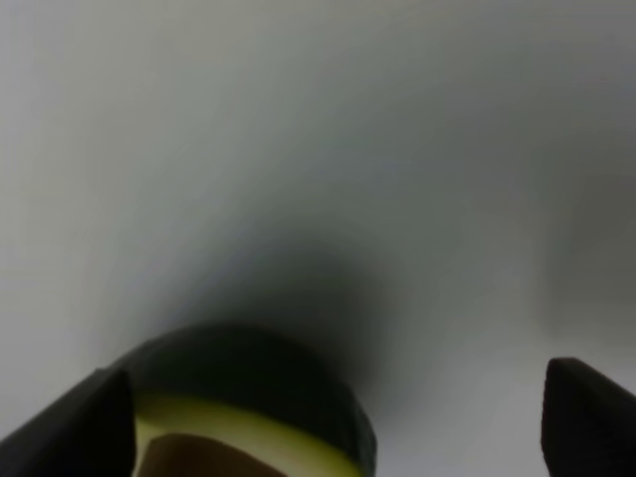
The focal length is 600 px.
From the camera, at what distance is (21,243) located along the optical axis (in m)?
0.162

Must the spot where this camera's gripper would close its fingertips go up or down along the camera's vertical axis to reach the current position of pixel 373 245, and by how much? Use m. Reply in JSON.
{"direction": "up", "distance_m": 0.029}

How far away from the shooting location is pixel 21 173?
0.497ft

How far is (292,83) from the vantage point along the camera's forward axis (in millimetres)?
125

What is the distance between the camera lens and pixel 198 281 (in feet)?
0.511

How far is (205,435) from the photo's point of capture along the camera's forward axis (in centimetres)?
11.7

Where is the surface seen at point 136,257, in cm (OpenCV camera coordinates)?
(-4.7, 0.4, 15.6)

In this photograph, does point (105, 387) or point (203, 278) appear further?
point (203, 278)

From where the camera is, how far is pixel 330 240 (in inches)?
5.57

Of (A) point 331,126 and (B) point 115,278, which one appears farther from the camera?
(B) point 115,278

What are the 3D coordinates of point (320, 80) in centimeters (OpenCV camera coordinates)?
(0.0, -3.3, 12.5)

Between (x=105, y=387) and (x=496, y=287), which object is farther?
(x=496, y=287)

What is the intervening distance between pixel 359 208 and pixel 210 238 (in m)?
0.038

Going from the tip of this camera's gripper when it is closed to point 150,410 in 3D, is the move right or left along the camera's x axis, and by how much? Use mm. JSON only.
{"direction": "left", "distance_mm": 36}

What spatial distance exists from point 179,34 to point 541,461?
14.1 centimetres

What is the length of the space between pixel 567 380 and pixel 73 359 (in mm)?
137

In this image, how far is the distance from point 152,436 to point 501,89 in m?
0.099

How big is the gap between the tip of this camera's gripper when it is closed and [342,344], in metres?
0.037

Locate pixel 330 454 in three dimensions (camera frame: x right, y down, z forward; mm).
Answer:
(2, 41, 116)

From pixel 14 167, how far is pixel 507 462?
151mm

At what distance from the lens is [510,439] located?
164mm

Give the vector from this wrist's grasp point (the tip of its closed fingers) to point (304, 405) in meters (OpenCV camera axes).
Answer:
(-0.006, 0.003, 0.001)

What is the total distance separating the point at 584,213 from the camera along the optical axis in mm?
128

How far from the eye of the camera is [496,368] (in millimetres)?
151
